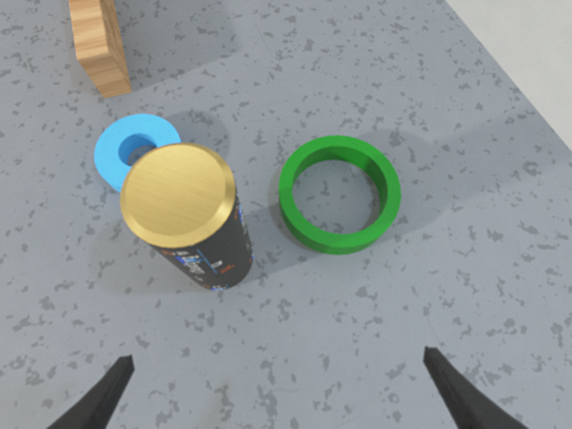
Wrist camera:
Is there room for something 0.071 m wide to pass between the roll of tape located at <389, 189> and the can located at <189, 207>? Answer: No.
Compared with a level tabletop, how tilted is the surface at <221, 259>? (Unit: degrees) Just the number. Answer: 90
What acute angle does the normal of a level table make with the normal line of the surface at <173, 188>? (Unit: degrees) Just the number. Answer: 0
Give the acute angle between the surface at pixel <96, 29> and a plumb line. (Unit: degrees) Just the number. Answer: 90
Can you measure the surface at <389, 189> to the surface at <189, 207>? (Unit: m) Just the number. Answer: 0.178
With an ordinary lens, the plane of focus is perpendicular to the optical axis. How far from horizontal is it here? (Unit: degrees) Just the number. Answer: 20
